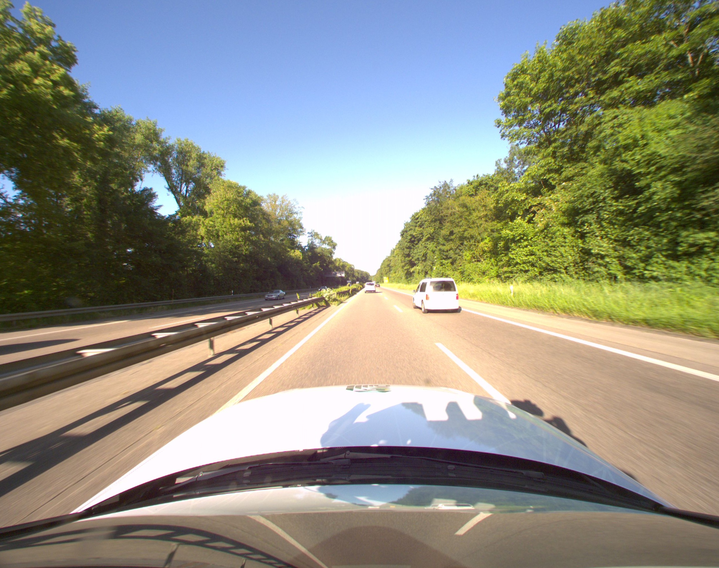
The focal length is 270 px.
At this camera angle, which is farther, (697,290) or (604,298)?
(604,298)

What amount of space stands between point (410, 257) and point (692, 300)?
194 feet

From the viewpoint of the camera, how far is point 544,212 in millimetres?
20075

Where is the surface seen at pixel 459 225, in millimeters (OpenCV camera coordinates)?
(13553, -8056, 38529)

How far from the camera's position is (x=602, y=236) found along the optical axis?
1521 cm

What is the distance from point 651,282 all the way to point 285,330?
50.6 ft

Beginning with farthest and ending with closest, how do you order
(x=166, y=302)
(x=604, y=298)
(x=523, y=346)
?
(x=166, y=302) → (x=604, y=298) → (x=523, y=346)

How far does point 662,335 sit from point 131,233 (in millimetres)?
29034

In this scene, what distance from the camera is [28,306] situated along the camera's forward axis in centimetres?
1429

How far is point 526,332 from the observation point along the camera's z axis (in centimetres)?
796

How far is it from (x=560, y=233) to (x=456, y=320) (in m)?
11.7

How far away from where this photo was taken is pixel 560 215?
16.9 meters

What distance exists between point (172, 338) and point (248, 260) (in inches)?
1552

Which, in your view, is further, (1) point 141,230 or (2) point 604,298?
(1) point 141,230

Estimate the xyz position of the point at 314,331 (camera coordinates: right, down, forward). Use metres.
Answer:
(-1.63, 1.57, 8.80)

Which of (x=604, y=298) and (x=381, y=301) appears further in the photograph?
(x=381, y=301)

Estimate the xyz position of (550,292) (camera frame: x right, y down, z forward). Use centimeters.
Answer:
(948, 51, 1373)

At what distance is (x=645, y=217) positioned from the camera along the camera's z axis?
465 inches

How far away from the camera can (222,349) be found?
7323mm

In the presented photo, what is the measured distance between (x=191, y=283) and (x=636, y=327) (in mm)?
34090

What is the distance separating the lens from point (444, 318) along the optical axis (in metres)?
11.4

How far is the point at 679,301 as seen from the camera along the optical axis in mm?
8999

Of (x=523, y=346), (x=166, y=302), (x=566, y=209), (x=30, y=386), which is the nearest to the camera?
(x=30, y=386)
